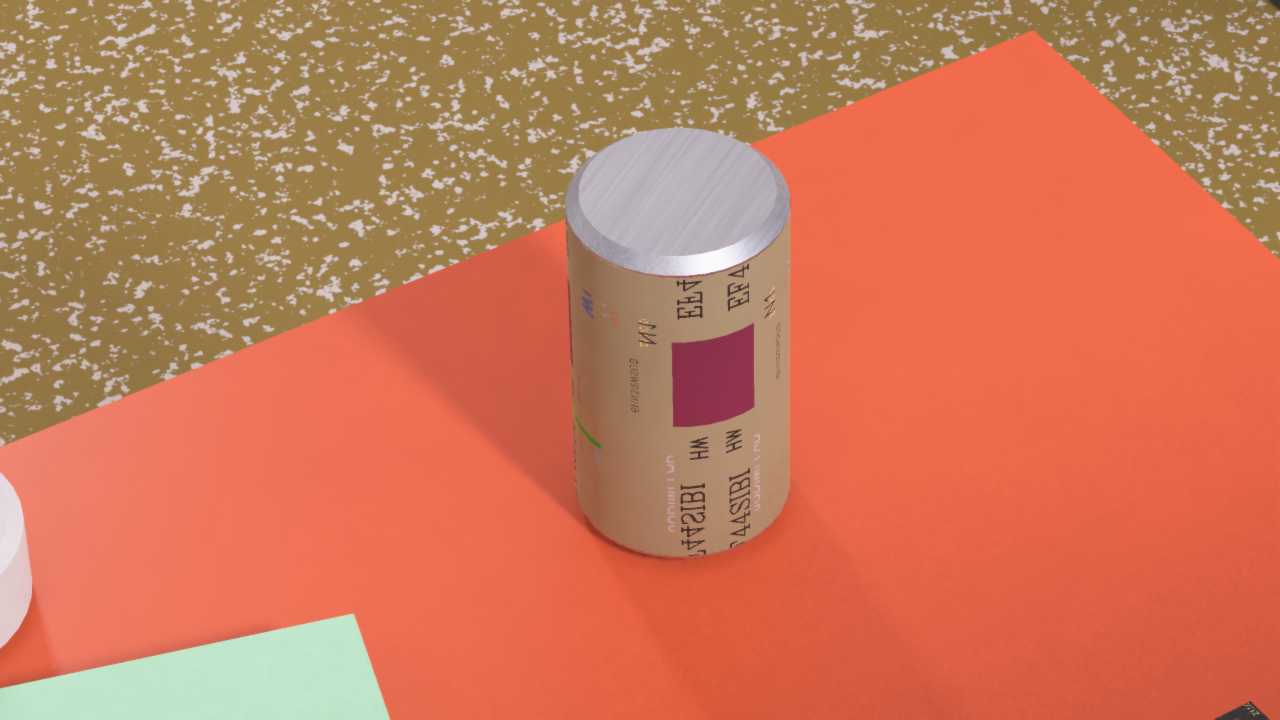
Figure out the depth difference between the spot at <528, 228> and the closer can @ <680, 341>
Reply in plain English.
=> By about 139 cm.
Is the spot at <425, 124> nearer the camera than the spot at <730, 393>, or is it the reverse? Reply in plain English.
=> The spot at <730, 393> is closer.
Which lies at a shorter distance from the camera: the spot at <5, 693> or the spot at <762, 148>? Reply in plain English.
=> The spot at <5, 693> is closer.
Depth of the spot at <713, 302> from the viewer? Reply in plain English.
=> 147 cm or so.
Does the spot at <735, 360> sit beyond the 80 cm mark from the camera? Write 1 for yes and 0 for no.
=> 1
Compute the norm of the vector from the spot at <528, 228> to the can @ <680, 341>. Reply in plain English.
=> Roughly 140 cm in a straight line.
